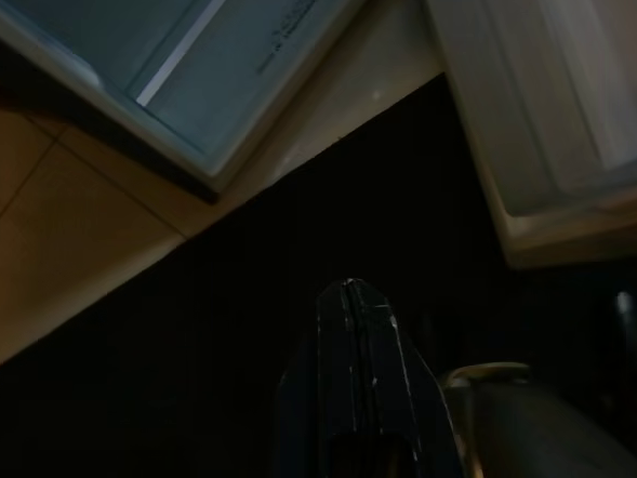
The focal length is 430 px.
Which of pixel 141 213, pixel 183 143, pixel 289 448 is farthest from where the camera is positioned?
pixel 141 213

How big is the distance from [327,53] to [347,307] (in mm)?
602

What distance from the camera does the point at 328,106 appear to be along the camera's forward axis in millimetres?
641

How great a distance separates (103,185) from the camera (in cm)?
68.6

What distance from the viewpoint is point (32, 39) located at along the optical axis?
0.271 metres

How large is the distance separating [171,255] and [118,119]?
31.6 centimetres

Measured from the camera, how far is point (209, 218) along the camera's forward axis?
2.146 ft

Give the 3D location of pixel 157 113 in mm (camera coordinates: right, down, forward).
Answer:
(-160, -125, 424)

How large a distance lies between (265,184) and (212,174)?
0.094 metres

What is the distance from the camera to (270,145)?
25.45 inches

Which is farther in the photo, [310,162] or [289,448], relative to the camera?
[310,162]

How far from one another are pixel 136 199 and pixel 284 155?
9.70 inches

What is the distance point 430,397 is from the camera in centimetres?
7.1

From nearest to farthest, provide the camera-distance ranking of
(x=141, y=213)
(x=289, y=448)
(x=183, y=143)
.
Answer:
(x=289, y=448) < (x=183, y=143) < (x=141, y=213)

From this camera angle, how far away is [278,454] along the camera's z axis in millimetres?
65

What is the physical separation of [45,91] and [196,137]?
0.661ft

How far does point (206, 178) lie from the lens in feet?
1.852

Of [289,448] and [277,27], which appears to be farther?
[277,27]

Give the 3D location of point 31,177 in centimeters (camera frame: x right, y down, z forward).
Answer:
(-47.7, -10.2, 70.6)

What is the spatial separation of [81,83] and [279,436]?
0.342m

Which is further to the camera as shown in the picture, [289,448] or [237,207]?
[237,207]

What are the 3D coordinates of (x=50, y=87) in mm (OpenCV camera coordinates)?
(-189, -107, 300)

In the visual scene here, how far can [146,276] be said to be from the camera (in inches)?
26.21
